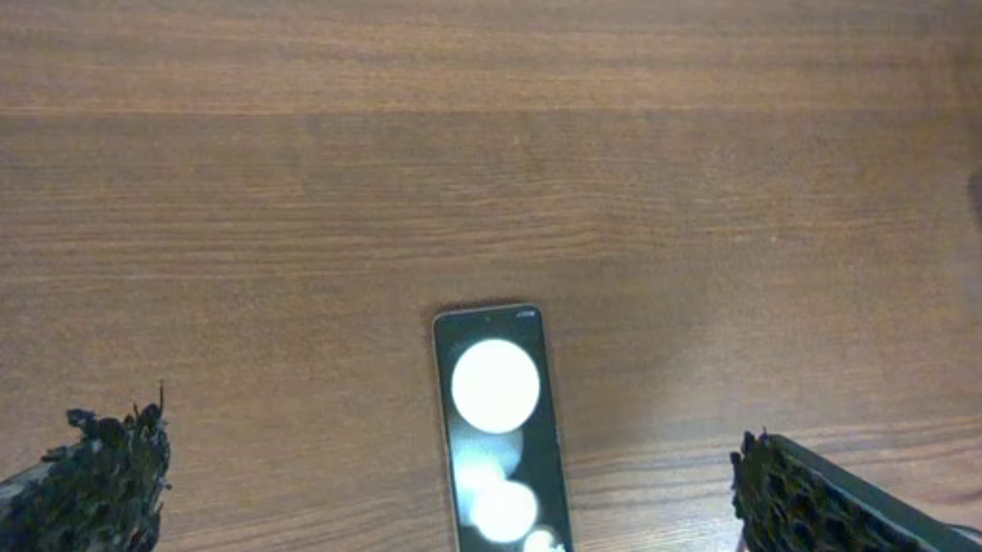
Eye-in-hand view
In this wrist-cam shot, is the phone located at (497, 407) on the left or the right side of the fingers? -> right
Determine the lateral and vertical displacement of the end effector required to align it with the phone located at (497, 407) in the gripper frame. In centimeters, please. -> right: 2.1, then down: 18.7
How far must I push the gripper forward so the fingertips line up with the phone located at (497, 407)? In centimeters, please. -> 22.9
